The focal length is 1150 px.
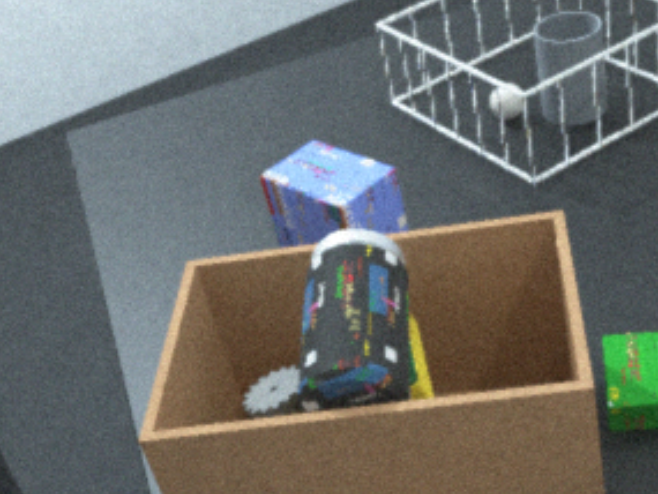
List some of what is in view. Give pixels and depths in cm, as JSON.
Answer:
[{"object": "mug", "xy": [566, 58], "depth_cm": 125.5}, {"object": "box", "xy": [652, 382], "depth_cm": 90.9}]

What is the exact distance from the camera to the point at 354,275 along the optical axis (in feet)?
2.652

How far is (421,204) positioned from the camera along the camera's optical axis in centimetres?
123.6

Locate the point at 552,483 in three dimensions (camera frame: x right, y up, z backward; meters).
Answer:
(0.152, -0.160, -0.771)

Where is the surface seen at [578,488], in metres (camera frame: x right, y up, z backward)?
(0.169, -0.164, -0.772)

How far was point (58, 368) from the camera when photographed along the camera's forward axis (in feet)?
7.818

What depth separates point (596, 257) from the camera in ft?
3.604

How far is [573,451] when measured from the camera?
2.467 feet

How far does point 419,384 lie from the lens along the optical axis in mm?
799

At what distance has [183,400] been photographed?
0.848 m

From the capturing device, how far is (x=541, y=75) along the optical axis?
129.3 centimetres

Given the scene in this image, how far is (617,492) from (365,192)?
0.313 metres
